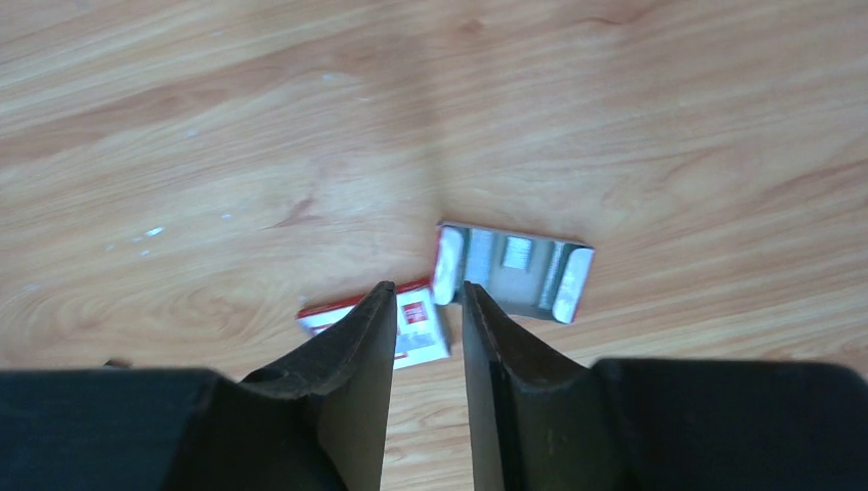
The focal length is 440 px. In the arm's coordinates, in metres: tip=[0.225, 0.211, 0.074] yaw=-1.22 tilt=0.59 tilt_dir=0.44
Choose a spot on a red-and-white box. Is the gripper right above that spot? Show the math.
Red-and-white box: pixel (423, 340)
Going straight down, the gripper lands at: (427, 243)
Error right in the picture ≈ -0.002 m
Error up in the picture ≈ -0.045 m
Picture right, in the arm's axes = (cos(yaw), sin(yaw)) = (cos(-1.22), sin(-1.22)) = (0.344, -0.939)
Picture up, in the arm's axes = (-sin(yaw), cos(yaw)) = (0.939, 0.344)
Move = error right * picture right + error up * picture up = -0.002 * (0.344, -0.939) + (-0.045) * (0.939, 0.344) = (-0.043, -0.014) m
New position = tip + move = (0.225, 0.211) + (-0.043, -0.014) = (0.182, 0.197) m
Length of the move = sqrt((-0.043)^2 + (-0.014)^2) = 0.045 m
Lined up (within 0.02 m)? 0.045 >= 0.02, so no
